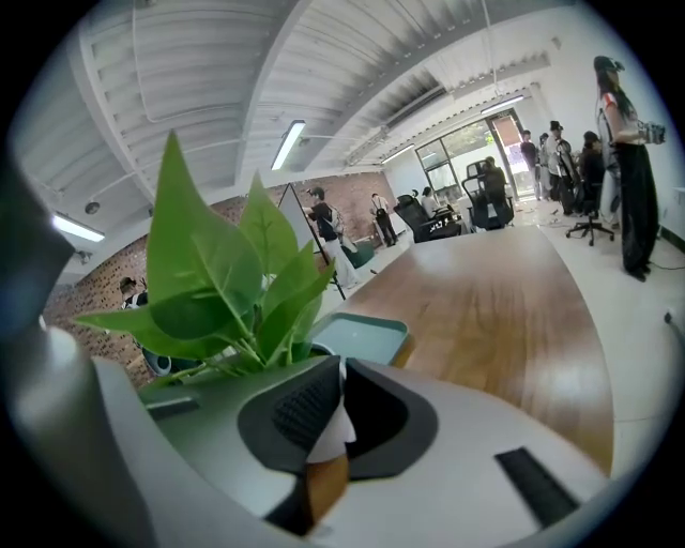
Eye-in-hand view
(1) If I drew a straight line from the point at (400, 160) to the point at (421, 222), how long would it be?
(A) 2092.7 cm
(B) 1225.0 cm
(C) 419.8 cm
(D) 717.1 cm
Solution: C
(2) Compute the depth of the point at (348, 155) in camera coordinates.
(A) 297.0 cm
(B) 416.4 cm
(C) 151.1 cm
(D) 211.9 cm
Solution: B
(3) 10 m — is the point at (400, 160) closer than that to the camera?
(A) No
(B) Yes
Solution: B
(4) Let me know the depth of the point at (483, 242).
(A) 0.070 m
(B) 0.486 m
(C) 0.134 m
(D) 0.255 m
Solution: B
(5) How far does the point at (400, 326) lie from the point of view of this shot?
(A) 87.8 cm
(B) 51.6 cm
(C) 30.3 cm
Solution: C
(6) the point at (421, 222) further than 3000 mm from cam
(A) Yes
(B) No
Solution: B
